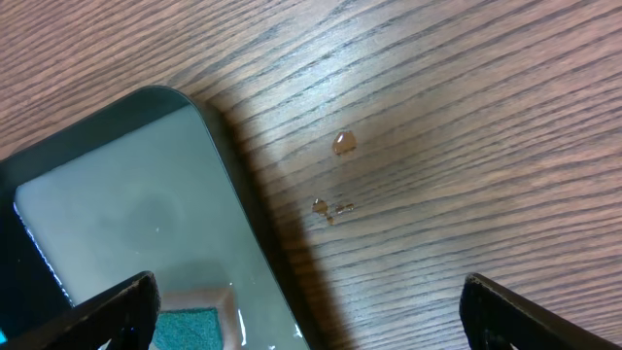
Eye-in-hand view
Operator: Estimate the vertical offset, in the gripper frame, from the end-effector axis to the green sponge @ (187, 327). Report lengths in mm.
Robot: Move 95 millimetres down.
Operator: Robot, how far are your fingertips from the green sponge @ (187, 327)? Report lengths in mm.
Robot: The gap is 137 millimetres.
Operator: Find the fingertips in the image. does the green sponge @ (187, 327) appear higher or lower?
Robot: In the image, the green sponge @ (187, 327) appears lower than the fingertips.
